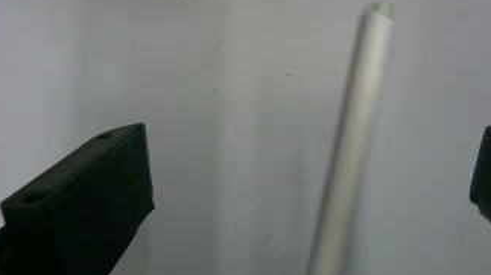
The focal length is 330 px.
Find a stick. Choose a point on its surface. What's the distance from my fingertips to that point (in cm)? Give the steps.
Where the fingertips would meet: pixel (307, 146), depth ~ 11.4 cm
Stick: pixel (353, 154), depth ~ 15.5 cm
Forward = object depth - fingertip depth = 15.5 - 11.4 = 4.1 cm
Right of the fingertips ~ 2.5 cm
Down from the fingertips ~ 0.6 cm
Straight-line distance = sqrt(forward**2 + right**2 + down**2) = sqrt(4.1**2 + 2.5**2 + 0.6**2) = 4.8 cm
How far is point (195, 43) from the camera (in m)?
0.163
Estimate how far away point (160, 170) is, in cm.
16.3
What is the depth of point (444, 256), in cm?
16.2
